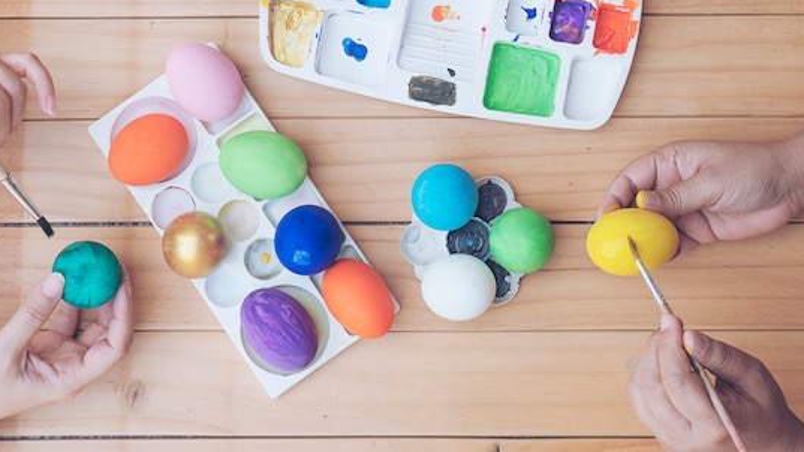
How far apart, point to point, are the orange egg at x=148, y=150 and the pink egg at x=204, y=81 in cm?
5.6
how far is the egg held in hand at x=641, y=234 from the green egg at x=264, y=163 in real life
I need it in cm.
23.8
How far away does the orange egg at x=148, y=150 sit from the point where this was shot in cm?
89.2
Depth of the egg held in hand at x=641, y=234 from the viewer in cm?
85.4
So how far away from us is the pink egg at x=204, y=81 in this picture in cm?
89.6
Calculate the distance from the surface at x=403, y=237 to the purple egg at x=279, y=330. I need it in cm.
10.4
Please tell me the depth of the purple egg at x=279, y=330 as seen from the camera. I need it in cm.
87.9
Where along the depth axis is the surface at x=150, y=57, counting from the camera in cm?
93.5
